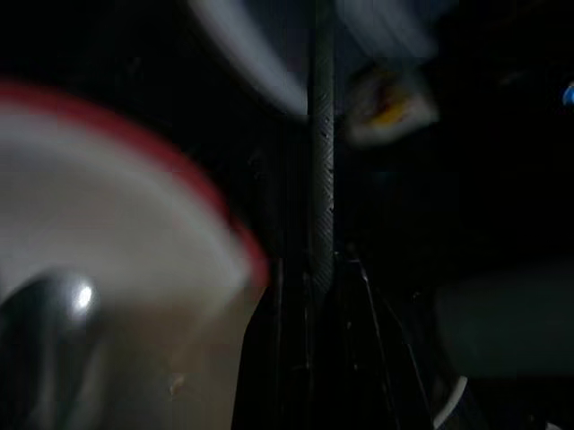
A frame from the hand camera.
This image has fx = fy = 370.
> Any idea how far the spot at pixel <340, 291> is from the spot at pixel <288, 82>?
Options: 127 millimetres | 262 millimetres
262 millimetres
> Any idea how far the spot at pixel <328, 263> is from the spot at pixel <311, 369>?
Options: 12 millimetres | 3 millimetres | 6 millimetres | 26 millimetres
26 millimetres
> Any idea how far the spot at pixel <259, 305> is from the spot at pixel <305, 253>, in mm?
17 millimetres
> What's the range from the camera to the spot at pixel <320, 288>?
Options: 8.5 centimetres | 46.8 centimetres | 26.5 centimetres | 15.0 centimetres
8.5 centimetres
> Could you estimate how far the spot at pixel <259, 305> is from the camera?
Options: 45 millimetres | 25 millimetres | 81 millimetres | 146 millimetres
81 millimetres
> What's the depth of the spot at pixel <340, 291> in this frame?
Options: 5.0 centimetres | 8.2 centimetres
8.2 centimetres
